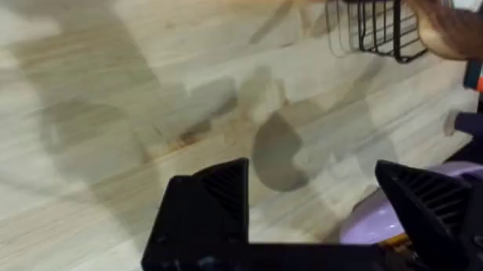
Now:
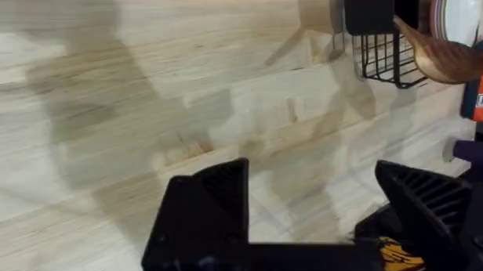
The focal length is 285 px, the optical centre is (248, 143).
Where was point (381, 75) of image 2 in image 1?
[379, 48]
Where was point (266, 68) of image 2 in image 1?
[251, 47]
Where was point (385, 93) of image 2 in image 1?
[383, 68]
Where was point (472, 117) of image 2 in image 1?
[476, 87]
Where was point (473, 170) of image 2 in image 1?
[475, 143]
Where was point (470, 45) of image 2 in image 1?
[476, 9]
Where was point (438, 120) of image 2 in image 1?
[440, 92]
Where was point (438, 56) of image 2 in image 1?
[445, 26]
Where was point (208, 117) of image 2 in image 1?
[188, 105]
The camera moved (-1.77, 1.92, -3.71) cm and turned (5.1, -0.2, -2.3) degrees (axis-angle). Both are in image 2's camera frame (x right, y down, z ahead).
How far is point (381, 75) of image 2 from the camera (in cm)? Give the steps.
Match in image 1: (379, 48)
Lens distortion: small
With the camera's turn undone = (379, 48) rotated by (-5.1, 0.2, 2.3) degrees = (380, 80)
Disparity in y = 80 - 75 = 5 px, too small to triangulate
Depth by eye: about 60.4 cm
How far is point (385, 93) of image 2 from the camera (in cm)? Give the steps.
Match in image 1: (383, 68)
Lens distortion: small
With the camera's turn undone = (383, 68) rotated by (-5.1, 0.2, 2.3) degrees = (384, 100)
Disparity in y = 100 - 93 = 7 px, too small to triangulate
Depth by eye: about 62.6 cm
